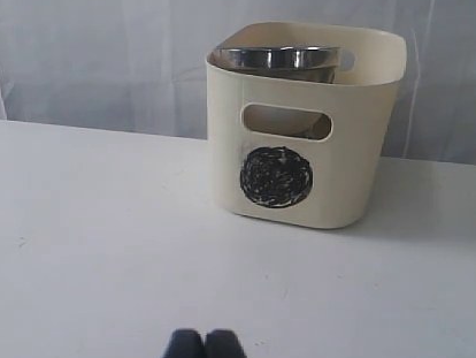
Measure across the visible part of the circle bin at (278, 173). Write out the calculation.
Physical size ≈ 18.0 cm
Edge pixels: (209, 115), (385, 132)
Size in the image = √((385 − 209)² + (132 − 115)²) = 177 px
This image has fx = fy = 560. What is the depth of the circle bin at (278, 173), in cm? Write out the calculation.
Depth = focal length × physical size ÷ size in the image = 560 × 18.0 ÷ 177 = 56.9 cm
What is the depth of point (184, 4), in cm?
79.3
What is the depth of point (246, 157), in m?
0.579
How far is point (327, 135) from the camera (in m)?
0.546
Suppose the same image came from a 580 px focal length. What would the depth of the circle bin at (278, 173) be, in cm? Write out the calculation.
Depth = focal length × physical size ÷ size in the image = 580 × 18.0 ÷ 177 = 59.0 cm
